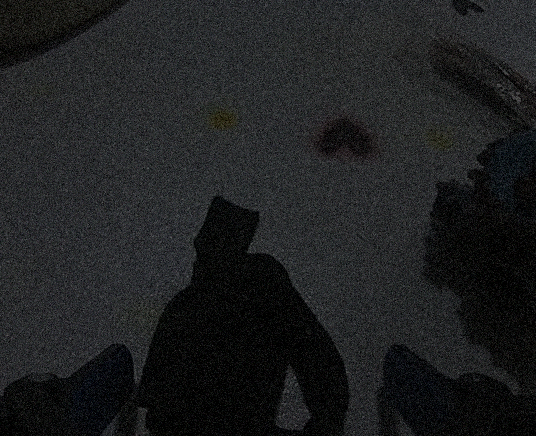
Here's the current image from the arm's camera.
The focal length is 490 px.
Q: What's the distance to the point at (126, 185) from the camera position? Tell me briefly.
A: I'd say 21.6 centimeters.
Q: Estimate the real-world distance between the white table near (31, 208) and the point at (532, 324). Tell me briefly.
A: ~21.8 centimeters
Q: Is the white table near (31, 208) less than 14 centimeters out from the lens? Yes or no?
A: no
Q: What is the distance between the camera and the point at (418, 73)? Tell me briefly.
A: It's roughly 27.6 centimeters from the lens.
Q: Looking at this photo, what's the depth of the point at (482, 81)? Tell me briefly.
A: Estimated at 25.2 centimeters.
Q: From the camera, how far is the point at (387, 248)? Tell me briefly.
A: About 20.2 centimeters from the camera.
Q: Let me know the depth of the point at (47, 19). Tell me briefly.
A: 27.1 centimeters.
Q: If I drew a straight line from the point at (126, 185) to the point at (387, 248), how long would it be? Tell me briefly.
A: My estimate is 11.9 centimeters.
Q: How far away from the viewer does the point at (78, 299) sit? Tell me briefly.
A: Close to 18.2 centimeters.
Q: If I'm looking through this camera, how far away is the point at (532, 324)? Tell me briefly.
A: 16.0 centimeters, roughly.
